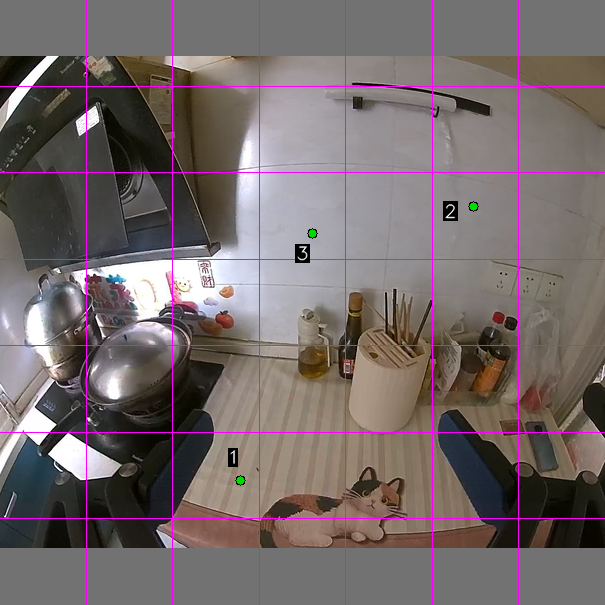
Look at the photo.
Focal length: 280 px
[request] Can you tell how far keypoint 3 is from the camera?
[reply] About 58.8 cm.
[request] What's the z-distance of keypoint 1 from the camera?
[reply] About 44.4 cm.
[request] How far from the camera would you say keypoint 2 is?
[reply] About 47.4 cm.
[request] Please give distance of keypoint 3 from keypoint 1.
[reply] About 54.0 cm.
